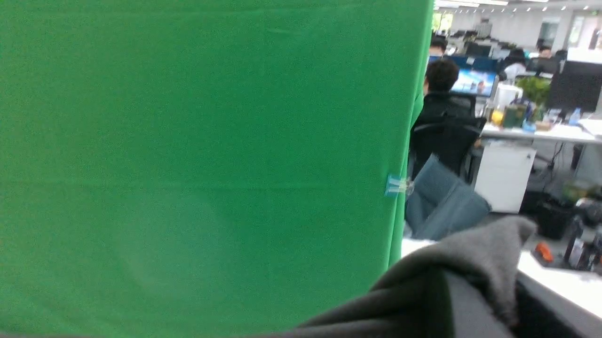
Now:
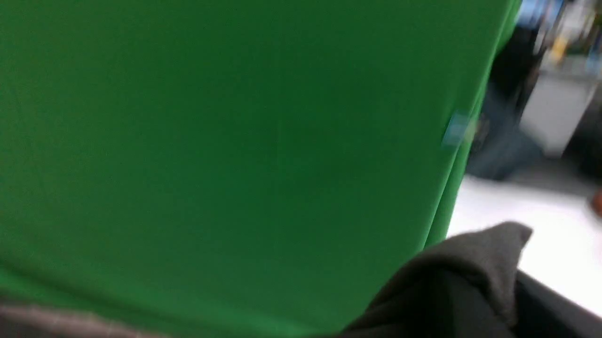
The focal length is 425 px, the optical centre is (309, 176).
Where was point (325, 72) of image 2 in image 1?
[295, 148]
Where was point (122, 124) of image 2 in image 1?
[142, 198]
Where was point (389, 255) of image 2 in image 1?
[358, 289]
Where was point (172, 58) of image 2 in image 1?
[183, 146]
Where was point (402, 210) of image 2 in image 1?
[363, 249]
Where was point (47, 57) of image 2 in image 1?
[87, 151]
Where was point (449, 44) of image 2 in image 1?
[379, 124]
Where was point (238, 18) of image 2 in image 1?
[231, 115]
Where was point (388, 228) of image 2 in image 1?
[354, 266]
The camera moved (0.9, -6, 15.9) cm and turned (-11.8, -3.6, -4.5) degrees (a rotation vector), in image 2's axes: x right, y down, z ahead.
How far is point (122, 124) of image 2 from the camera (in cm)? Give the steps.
Match in image 1: (142, 198)
Lens distortion: small
Without the rotation = (142, 198) rotated by (11.8, 3.6, 4.5) degrees = (172, 98)
Disparity in x = 172 - 122 = 50 px
Pixels from centre = 172 - 309 = -137 px
Depth = (focal length * move right - pixels from centre * move ahead) / disparity = (425 * 0.9 - (-137) * 15.9) / 50 = (382.5 - (-2178.3)) / 50 = 2560.8 / 50 = 51.2 cm
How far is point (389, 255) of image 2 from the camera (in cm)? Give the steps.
Match in image 1: (358, 289)
Lens distortion: small
Without the rotation = (358, 289) rotated by (11.8, 3.6, 4.5) degrees = (378, 204)
Disparity in y = 204 - 255 = -51 px
Pixels from centre = 204 - 176 = 28 px
Depth = (focal length * move down - pixels from centre * move ahead) / disparity = (425 * (-6) - 28 * 15.9) / (-51) = (-2550 - 445.2) / (-51) = -2995.2 / (-51) = 58.7 cm
